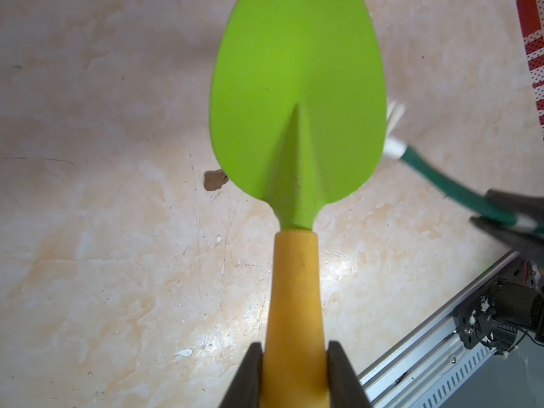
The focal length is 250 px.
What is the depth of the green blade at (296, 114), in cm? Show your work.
Physical size ≈ 6.9 cm
Opposite edges: (210, 114), (384, 114)
Size in the image = 384 − 210 = 174 px
Distance from the camera = focal length × physical size / size in the image = 250 × 6.9 / 174 = 9.9 cm
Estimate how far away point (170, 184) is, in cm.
25.6
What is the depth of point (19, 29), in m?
0.211
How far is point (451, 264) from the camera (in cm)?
39.9
